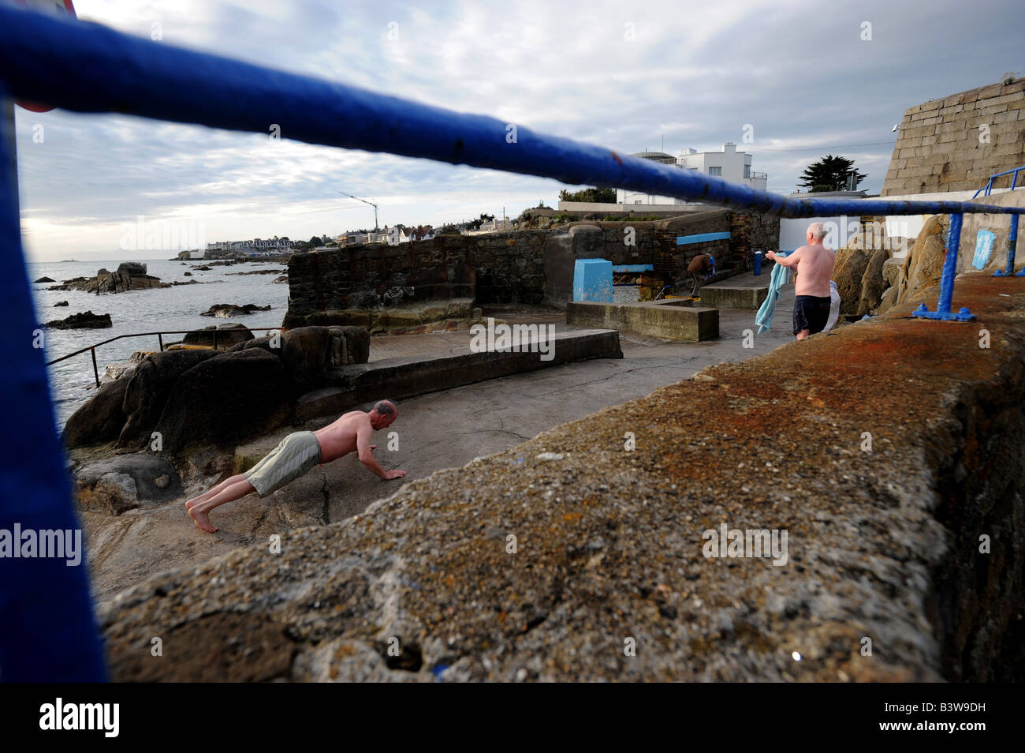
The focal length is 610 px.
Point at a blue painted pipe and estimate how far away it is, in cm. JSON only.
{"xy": [949, 266], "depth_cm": 420.8}
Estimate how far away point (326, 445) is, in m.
4.994
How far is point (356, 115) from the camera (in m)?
1.788
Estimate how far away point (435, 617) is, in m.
1.945
